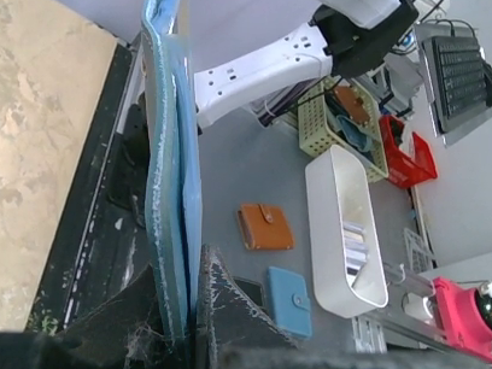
The actual length of the white bin is close to 33 cm.
The distance from the camera to the white bin is 88 cm.
Relative to the camera, the orange wallet at <265, 229> sits at a depth of 79 cm.
